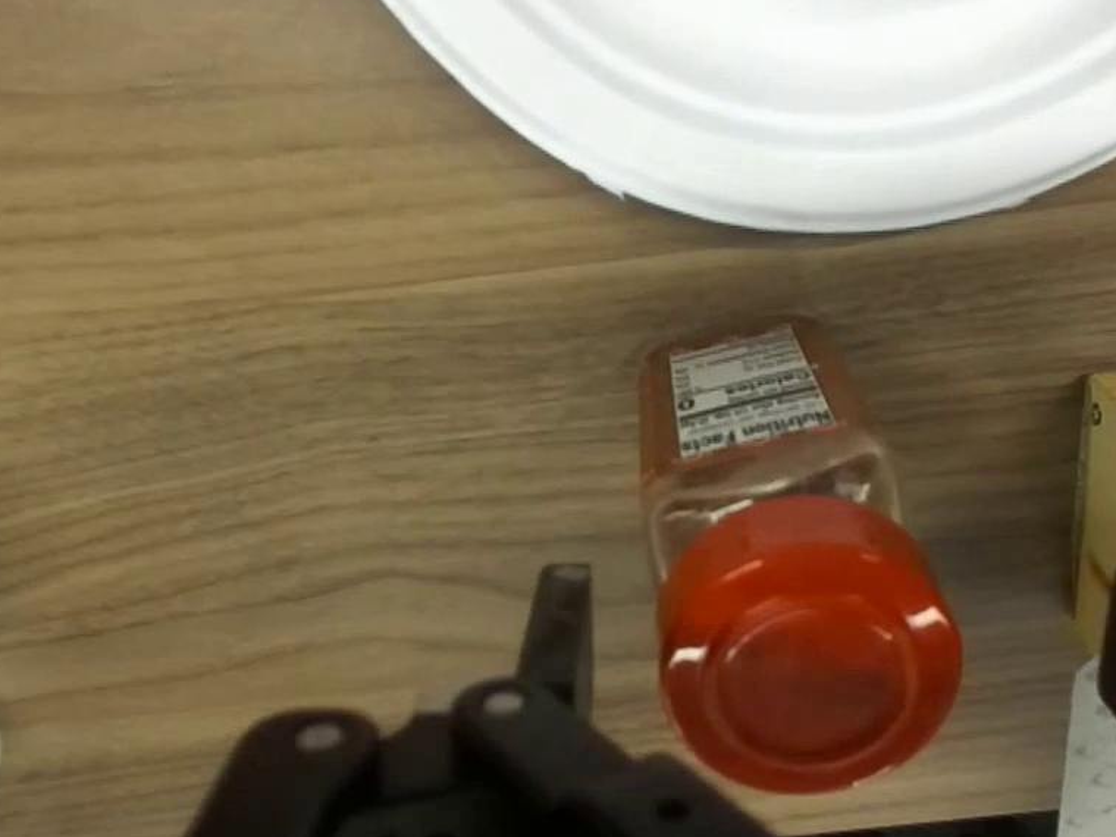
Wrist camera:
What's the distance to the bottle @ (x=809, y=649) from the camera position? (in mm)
147 mm or so.
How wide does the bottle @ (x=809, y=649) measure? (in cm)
Roughly 3.6 cm.
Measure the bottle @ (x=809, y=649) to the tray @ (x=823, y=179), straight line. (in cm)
About 10.4 cm, straight-line.
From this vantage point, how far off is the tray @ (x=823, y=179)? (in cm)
About 21.0 cm from the camera.
